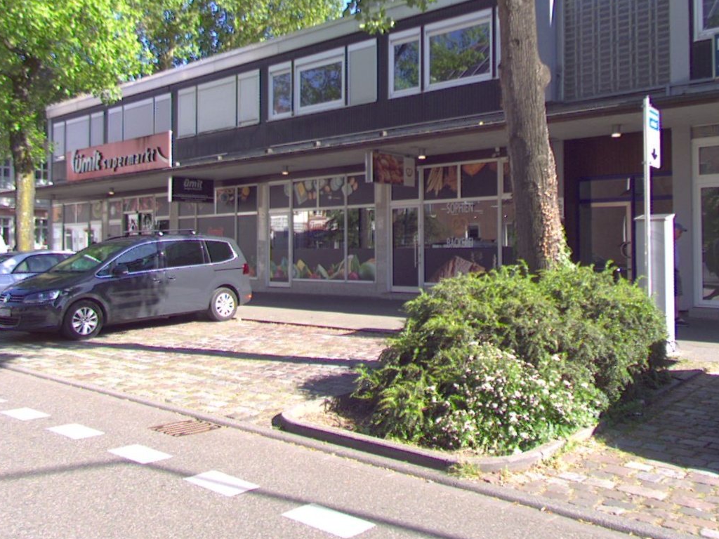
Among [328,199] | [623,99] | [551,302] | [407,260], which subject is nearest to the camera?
[551,302]

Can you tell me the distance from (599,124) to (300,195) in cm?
925

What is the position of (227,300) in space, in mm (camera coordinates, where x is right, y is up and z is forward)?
(-2616, -576, 14088)

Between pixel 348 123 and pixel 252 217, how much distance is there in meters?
4.52

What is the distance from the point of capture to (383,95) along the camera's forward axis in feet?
57.0

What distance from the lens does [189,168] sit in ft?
75.2

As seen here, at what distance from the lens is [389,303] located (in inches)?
646

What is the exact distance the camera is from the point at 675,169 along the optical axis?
1327 cm

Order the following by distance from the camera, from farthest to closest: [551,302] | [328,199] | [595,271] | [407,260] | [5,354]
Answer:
1. [328,199]
2. [407,260]
3. [5,354]
4. [595,271]
5. [551,302]

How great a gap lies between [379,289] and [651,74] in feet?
25.9

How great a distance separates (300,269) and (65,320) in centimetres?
855

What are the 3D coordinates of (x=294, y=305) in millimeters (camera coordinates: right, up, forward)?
(-1524, -818, 16551)

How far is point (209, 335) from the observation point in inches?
484

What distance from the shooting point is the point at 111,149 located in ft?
72.2

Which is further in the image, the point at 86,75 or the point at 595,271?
the point at 86,75

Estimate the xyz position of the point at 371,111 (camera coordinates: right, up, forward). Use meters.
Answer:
(0.32, 3.89, 17.60)

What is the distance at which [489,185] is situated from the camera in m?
15.3

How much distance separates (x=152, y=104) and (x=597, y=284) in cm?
2104

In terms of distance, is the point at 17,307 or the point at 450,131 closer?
the point at 17,307

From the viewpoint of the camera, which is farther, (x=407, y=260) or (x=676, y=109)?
(x=407, y=260)

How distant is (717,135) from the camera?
12197mm

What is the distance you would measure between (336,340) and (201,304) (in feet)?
11.5

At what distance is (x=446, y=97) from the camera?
633 inches
